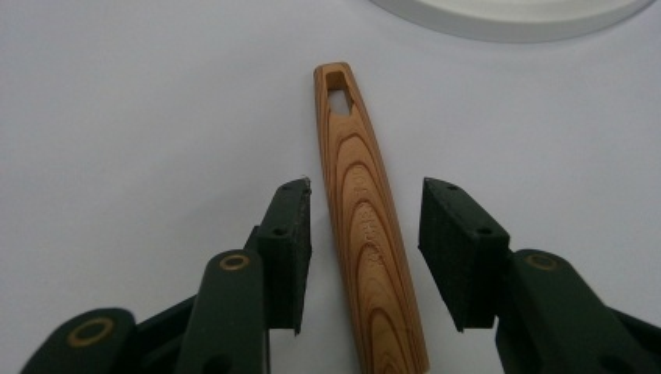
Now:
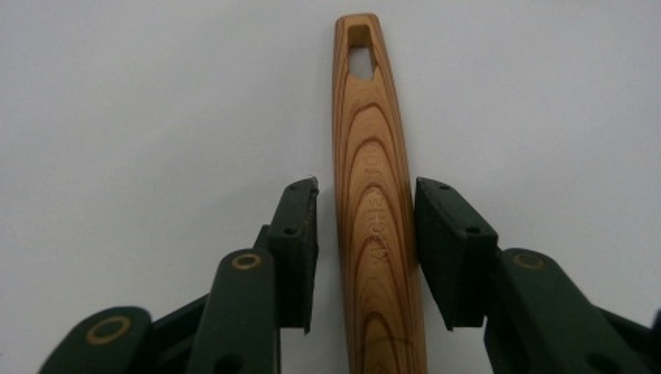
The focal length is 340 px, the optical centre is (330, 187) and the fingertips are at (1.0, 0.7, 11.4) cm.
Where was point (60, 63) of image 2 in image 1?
[58, 103]
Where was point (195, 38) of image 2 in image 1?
[186, 83]
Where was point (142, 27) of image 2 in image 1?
[137, 73]
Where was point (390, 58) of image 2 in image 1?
[364, 98]
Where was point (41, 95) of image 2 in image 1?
[39, 132]
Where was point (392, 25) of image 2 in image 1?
[363, 76]
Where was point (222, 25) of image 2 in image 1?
[211, 73]
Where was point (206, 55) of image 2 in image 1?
[195, 98]
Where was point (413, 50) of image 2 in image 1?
[383, 97]
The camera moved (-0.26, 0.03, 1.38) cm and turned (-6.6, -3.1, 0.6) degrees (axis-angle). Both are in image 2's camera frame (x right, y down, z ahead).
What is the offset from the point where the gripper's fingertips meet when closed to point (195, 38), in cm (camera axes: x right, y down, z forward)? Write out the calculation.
Match in image 1: (186, 83)
Lens distortion: small, but the point shifts too little to triangulate reliably
Estimated depth ≈ 12.9 cm
Right of the camera = (x - centre x) × depth / focal length = (195 - 330) × 12.9 / 340 = -5.1 cm
Down from the camera = (y - centre y) × depth / focal length = (38 - 187) × 12.9 / 340 = -5.7 cm
From the fingertips = (right, down, depth) - fingertips = (-5.1, -5.7, 12.9) - (1.0, 0.7, 11.4) = (-6.1, -6.4, 1.5) cm
Would the fingertips close on that exact spot? no
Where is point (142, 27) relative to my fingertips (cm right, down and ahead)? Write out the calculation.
Match in image 1: (137, 73)
Lens distortion: small
With the camera's turn undone = (137, 73) rotated by (6.6, 3.1, -0.6) degrees = (151, 34)
Parallax in x = 151 - 142 = 9 px, too small to triangulate
Estimated depth ≈ 13.1 cm
Right of the camera = (x - centre x) × depth / focal length = (142 - 330) × 13.1 / 340 = -7.2 cm
Down from the camera = (y - centre y) × depth / focal length = (27 - 187) × 13.1 / 340 = -6.2 cm
From the fingertips = (right, down, depth) - fingertips = (-7.2, -6.2, 13.1) - (1.0, 0.7, 11.4) = (-8.2, -6.9, 1.7) cm
Would the fingertips close on that exact spot? no
